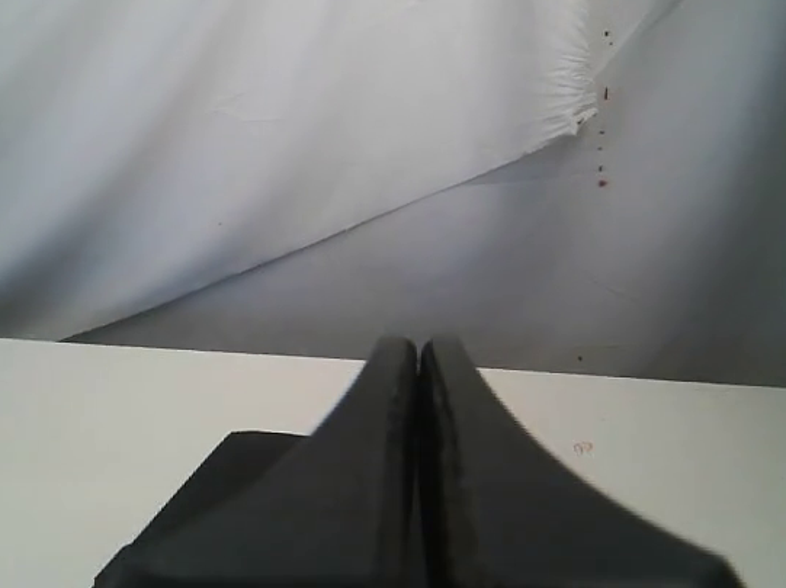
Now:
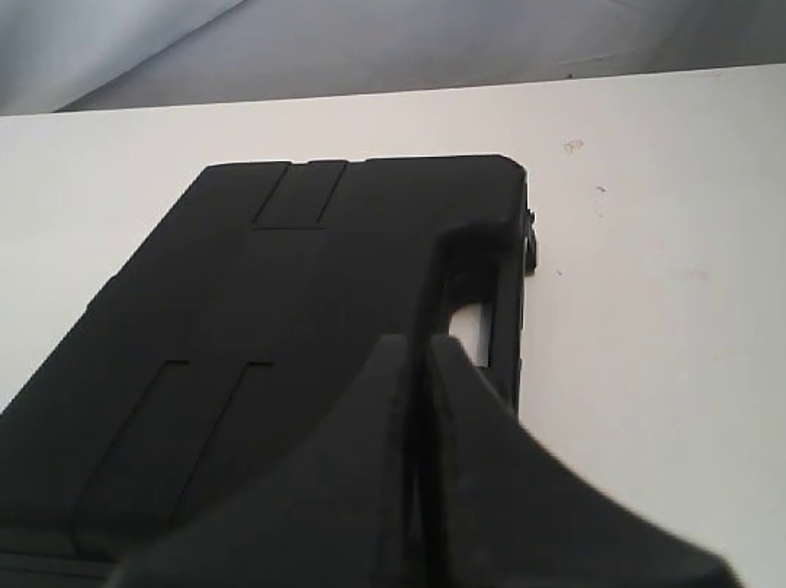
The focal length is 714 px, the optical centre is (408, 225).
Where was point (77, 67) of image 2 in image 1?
[120, 293]
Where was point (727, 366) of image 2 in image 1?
out of view
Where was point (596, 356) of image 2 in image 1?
out of view
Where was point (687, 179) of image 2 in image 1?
[696, 503]
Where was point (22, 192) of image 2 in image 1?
[47, 424]
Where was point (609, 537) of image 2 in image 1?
on the gripper
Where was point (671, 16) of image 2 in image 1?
[679, 319]
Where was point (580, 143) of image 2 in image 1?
[591, 445]
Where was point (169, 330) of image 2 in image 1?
out of view
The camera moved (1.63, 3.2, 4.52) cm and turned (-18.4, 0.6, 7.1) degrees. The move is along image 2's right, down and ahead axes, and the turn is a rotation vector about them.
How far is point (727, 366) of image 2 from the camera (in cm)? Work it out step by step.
Match in image 1: out of view, so can't triangulate
Depth by eye ~ 35.8 cm
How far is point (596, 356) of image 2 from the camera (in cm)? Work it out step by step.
Match in image 1: out of view, so can't triangulate
Depth by eye ~ 37.4 cm
